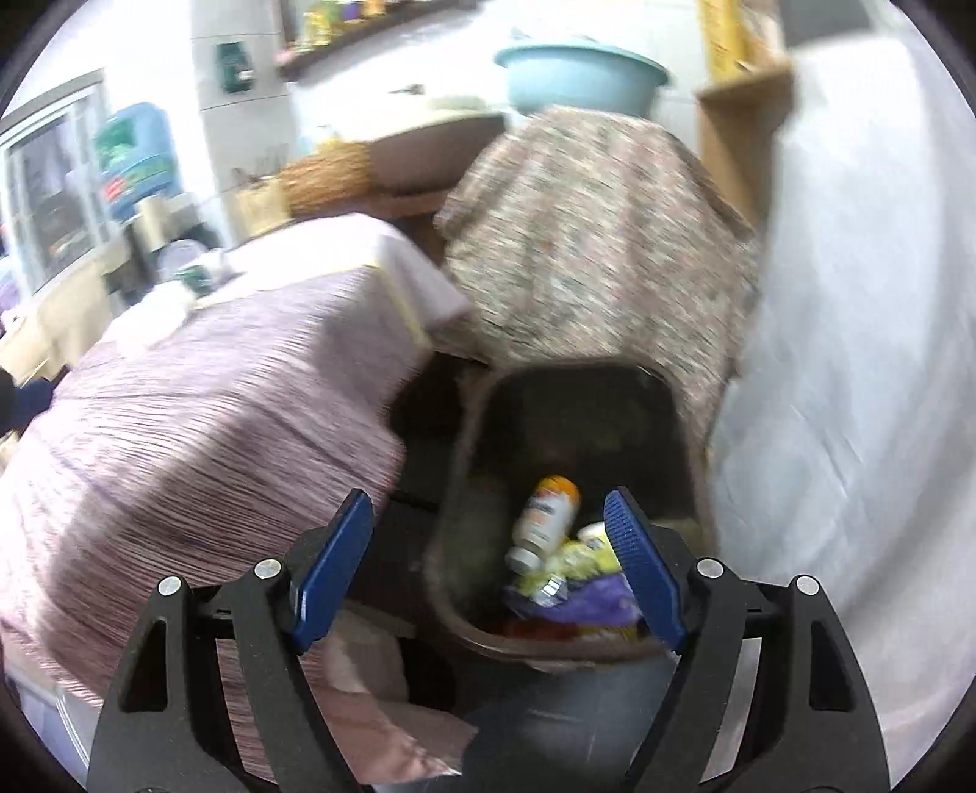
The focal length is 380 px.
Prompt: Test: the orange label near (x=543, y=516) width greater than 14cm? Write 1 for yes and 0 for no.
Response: 0

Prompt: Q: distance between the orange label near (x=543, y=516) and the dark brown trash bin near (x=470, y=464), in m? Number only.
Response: 0.181

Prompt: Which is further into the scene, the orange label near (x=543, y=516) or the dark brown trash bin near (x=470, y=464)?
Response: orange label

